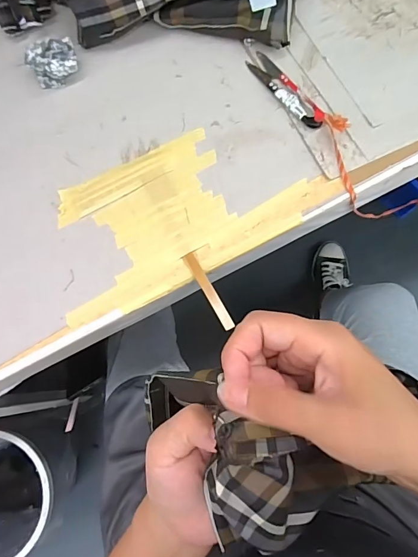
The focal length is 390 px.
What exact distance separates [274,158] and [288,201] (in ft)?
0.151

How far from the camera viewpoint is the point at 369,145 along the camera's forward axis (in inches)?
15.18

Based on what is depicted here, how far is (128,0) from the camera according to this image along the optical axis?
388 mm

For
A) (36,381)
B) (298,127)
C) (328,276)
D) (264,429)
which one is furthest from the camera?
(328,276)

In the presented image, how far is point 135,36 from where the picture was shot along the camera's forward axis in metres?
0.427

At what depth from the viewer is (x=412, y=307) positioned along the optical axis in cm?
60.6

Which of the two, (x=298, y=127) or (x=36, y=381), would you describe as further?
(x=36, y=381)

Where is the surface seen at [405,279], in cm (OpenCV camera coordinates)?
(61.5, 0.5, 123.7)

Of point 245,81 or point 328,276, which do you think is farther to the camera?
point 328,276

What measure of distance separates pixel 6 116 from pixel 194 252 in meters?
0.246

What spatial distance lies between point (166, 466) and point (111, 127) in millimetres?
327

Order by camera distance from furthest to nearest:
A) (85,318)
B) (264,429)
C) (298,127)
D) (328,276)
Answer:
(328,276), (298,127), (85,318), (264,429)

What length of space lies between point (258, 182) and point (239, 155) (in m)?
0.033

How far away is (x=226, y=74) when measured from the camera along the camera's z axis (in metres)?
0.415

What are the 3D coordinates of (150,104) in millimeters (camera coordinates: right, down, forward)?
(-60, -178, 410)

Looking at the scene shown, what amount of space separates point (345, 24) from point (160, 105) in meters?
0.212

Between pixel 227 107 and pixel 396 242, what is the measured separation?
3.222 ft

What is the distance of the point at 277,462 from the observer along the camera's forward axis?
0.663ft

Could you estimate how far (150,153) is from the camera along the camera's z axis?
397 mm

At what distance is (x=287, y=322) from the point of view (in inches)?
8.22

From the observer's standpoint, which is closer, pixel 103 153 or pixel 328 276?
pixel 103 153

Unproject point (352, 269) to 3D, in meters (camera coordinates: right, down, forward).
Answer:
(0.450, -0.027, 1.242)

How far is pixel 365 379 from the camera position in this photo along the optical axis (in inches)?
7.58
